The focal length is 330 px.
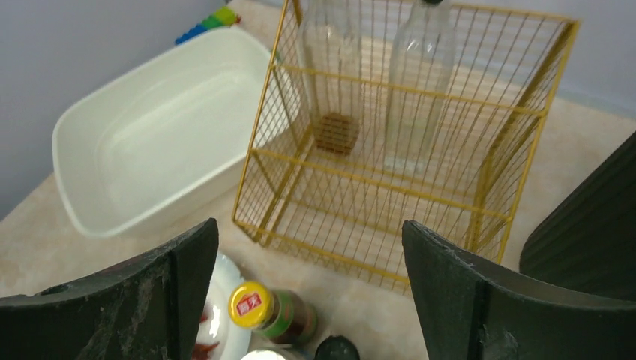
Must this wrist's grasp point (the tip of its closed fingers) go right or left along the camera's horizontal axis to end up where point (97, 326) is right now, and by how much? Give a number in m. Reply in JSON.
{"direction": "left", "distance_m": 0.042}

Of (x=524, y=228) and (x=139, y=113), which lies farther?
(x=139, y=113)

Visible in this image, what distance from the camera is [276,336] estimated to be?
0.921ft

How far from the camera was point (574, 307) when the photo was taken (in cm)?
5.1

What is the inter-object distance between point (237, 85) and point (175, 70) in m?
0.109

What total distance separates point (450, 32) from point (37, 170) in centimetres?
72.2

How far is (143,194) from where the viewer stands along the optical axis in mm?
517

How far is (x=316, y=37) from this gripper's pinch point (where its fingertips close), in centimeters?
21.1

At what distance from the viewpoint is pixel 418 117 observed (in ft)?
1.044

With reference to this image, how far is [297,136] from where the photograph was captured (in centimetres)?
45.7

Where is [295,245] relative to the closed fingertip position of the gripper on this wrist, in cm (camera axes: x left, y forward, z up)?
(2.8, 29.9, -6.7)

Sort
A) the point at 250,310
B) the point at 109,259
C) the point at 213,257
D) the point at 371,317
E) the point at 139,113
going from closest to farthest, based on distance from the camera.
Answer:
the point at 213,257, the point at 250,310, the point at 371,317, the point at 109,259, the point at 139,113

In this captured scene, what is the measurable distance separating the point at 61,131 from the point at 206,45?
270 millimetres

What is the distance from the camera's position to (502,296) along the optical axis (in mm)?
70

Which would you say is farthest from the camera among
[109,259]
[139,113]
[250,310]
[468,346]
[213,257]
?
[139,113]

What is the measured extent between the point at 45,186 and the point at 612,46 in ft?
2.976

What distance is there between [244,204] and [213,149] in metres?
0.120

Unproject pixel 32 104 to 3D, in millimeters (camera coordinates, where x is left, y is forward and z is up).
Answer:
(488, 547, 133)

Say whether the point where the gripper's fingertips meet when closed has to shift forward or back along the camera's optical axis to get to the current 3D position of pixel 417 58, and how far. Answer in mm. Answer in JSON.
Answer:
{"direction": "forward", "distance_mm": 125}

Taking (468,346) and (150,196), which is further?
(150,196)

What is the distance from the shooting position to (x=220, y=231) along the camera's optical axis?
473 millimetres

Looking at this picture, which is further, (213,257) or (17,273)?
(17,273)

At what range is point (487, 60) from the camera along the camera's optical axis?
21.52 inches

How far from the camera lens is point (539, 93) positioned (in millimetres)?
321

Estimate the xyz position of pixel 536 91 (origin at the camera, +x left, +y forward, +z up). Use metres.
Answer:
(-0.218, 0.321, 0.090)

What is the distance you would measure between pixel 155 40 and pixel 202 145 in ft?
1.027

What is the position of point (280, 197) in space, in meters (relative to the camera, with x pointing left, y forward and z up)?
(0.050, 0.437, -0.021)
